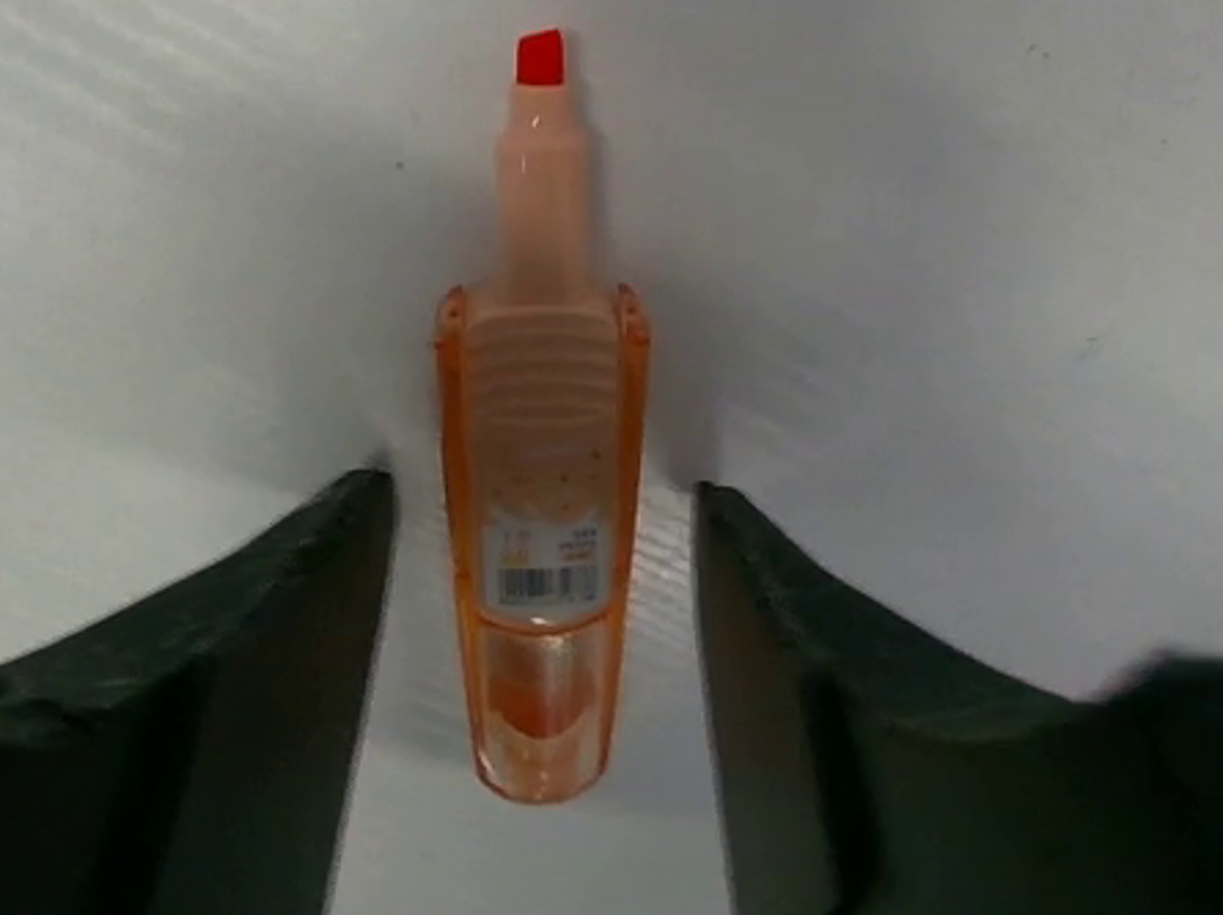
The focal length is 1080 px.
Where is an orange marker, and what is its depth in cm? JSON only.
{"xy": [540, 457], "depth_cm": 13.7}
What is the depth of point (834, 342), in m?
0.147
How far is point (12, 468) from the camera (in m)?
0.146
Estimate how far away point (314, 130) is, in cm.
13.0
